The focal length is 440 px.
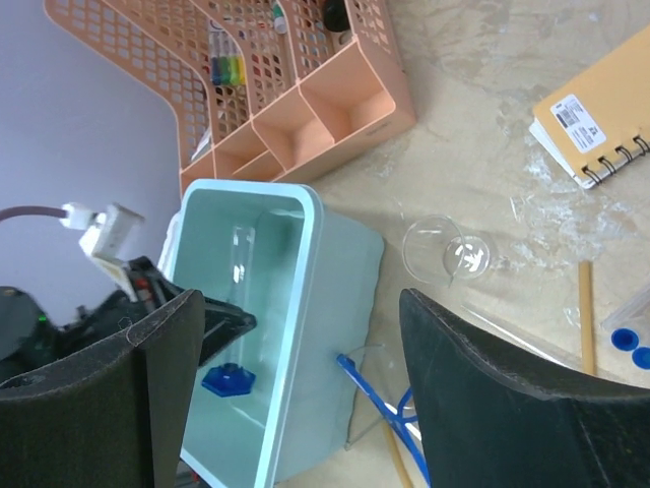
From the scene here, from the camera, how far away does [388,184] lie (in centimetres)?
49.4

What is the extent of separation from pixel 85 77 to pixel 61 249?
10.88 inches

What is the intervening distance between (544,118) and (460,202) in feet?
0.33

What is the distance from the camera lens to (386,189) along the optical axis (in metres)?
0.50

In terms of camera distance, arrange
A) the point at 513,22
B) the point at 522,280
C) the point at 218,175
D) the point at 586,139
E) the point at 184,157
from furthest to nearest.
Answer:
the point at 184,157, the point at 218,175, the point at 513,22, the point at 522,280, the point at 586,139

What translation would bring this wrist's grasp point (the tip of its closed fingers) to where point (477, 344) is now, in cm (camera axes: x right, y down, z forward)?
(4.1, 0.4, -5.4)

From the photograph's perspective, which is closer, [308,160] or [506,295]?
[506,295]

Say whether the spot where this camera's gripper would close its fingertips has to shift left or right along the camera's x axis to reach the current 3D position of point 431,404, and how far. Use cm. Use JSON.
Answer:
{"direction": "right", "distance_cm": 3.5}

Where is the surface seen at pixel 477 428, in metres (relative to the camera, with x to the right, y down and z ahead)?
(0.028, 0.034, 0.083)

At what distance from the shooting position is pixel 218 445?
17.94 inches

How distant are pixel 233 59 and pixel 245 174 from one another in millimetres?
171

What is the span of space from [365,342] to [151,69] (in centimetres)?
49.8

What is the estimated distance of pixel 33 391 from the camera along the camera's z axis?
0.06m

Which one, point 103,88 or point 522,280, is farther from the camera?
point 103,88

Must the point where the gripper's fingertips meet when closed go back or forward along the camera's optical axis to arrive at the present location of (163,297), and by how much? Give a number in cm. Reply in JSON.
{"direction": "forward", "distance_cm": 20.9}

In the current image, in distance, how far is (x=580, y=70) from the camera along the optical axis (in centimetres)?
38.1

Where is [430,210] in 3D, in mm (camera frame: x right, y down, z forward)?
(107, -34, 456)

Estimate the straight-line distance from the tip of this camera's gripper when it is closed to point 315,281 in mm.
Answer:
230

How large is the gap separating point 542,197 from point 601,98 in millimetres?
87

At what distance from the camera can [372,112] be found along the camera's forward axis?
519 mm

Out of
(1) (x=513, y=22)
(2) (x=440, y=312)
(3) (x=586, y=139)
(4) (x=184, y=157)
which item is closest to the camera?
(2) (x=440, y=312)

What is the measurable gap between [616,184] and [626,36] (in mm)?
121

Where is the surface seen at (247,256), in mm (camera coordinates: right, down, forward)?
(-100, 16, 563)

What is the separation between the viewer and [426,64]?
1.583ft

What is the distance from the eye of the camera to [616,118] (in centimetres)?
34.6

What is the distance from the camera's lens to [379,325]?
0.48m

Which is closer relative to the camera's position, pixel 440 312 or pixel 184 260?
pixel 440 312
